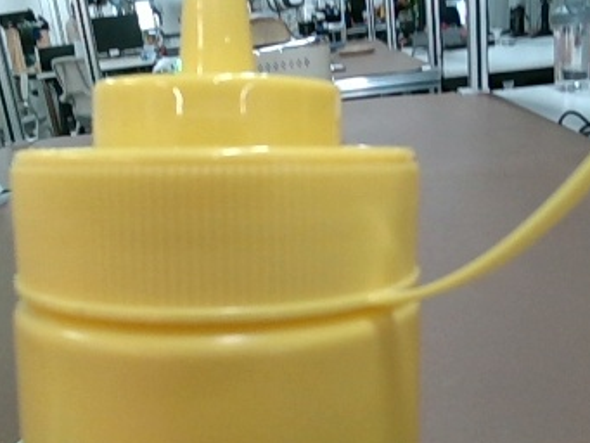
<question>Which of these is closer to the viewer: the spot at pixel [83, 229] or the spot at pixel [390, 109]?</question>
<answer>The spot at pixel [83, 229]</answer>
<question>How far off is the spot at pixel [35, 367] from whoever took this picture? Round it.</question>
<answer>3 in</answer>
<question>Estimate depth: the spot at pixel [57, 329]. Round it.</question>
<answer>3 in</answer>
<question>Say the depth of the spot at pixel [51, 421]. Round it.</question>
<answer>3 in</answer>
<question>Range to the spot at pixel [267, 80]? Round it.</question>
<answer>4 in</answer>
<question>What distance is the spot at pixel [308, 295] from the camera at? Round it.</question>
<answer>3 in</answer>
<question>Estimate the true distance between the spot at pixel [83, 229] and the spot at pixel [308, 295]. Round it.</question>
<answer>1 in</answer>
